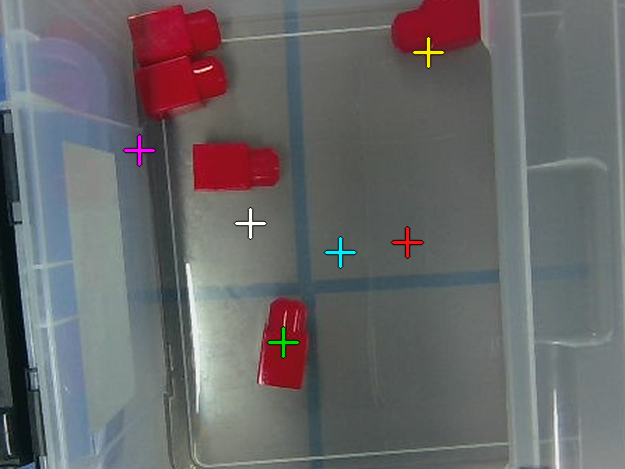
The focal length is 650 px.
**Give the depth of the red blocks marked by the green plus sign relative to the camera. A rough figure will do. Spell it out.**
forty-three centimetres

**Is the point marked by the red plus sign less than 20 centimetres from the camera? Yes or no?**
no

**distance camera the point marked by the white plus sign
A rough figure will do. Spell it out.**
forty-seven centimetres

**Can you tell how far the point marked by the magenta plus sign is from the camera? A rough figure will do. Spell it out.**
forty-four centimetres

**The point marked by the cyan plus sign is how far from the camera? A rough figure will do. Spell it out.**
forty-seven centimetres

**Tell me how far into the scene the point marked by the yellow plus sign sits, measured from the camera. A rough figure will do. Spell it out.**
forty-five centimetres

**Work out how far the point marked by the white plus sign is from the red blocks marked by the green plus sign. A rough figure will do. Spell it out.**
nine centimetres

